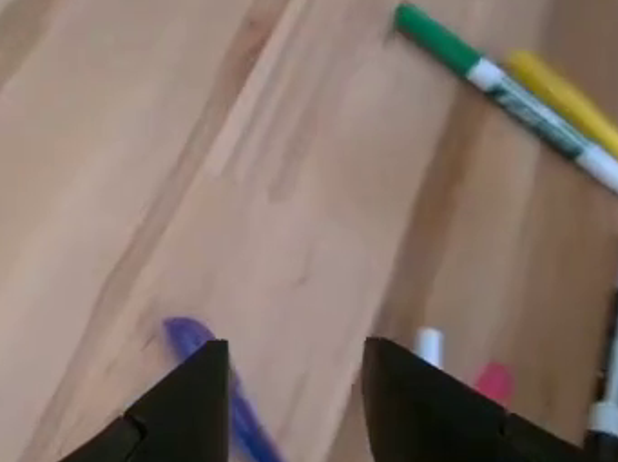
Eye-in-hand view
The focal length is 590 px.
Dragging a cursor across the photo from the right edge to the left edge, which would it pass first, the yellow marker located at (539, 78) or the green marker located at (419, 26)?
Answer: The yellow marker.
Which way would you flick the yellow marker located at (539, 78), left or right from the camera's view, to widen its gap to the green marker located at (419, 26)?
Answer: Right.
